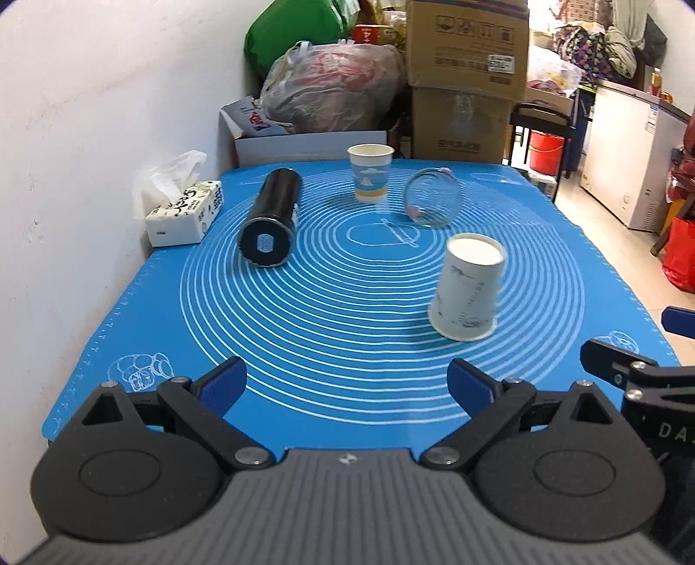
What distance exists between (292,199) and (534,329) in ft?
1.09

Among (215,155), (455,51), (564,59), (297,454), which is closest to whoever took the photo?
(297,454)

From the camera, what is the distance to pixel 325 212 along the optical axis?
0.50 m

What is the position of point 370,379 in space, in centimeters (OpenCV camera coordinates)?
(1.7, 7.9, 25.6)

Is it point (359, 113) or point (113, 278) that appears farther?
point (359, 113)

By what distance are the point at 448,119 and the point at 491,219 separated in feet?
1.22

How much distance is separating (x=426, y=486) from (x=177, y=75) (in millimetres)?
671

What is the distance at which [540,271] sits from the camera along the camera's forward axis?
1.177 ft

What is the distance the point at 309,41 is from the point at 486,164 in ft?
1.83

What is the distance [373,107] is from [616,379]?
2.531 feet

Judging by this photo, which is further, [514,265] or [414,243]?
[414,243]

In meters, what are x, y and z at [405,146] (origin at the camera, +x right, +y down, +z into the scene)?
(0.146, -0.354, 0.787)

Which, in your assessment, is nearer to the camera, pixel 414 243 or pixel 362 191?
pixel 414 243

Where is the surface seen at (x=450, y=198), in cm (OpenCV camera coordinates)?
(14.2, -11.8, 43.1)

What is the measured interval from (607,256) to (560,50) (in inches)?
64.19

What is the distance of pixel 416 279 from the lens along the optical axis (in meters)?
0.36

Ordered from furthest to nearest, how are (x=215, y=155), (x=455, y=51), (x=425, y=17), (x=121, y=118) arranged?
1. (x=215, y=155)
2. (x=455, y=51)
3. (x=425, y=17)
4. (x=121, y=118)

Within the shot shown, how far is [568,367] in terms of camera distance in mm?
243

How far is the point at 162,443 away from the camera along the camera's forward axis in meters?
0.06

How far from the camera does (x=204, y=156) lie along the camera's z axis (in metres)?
0.48

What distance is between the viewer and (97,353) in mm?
273

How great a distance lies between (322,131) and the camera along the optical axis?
27.62 inches

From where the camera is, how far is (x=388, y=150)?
1.605ft
